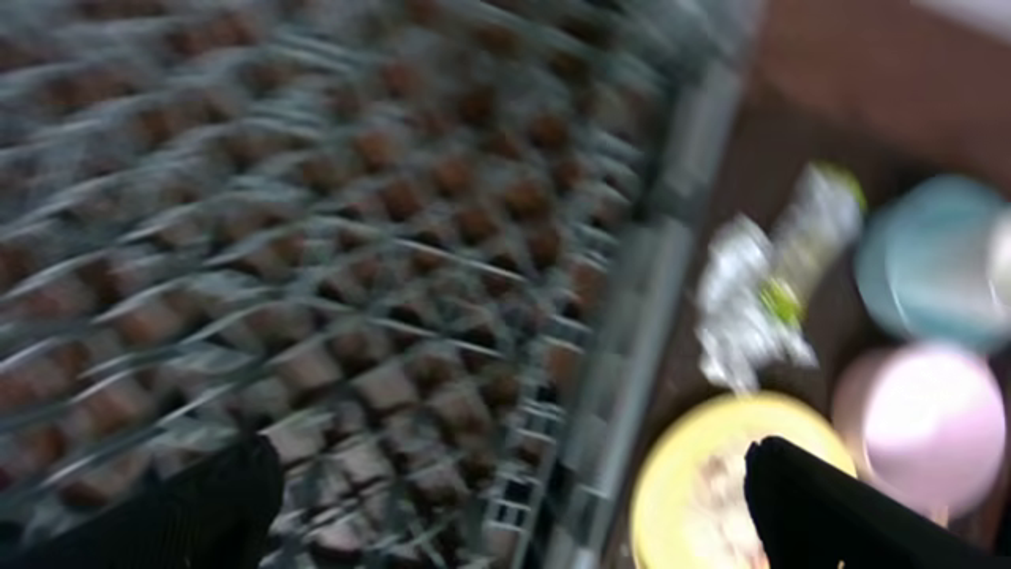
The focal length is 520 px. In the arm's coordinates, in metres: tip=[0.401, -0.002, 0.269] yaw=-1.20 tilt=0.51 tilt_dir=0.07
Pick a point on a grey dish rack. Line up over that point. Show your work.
Grey dish rack: at (338, 190)
Where the gripper would land: (443, 342)
Offset right in the image ≈ -0.072 m
Offset up in the image ≈ 0.103 m
Image right, in the arm's axes = (cos(yaw), sin(yaw)) = (cos(-1.20), sin(-1.20)) = (0.362, -0.932)
Image up, in the arm's axes = (-sin(yaw), cos(yaw)) = (0.932, 0.362)
Move = offset right · image right + offset up · image up = -0.072 · (0.362, -0.932) + 0.103 · (0.932, 0.362) = (0.070, 0.104) m
Target = tip + move = (0.401, -0.002) + (0.070, 0.104) = (0.471, 0.102) m
Length of the move = √(0.070² + 0.104²) = 0.125 m
Lined up already (within 0.02 m)? 0.125 ≥ 0.02, so no
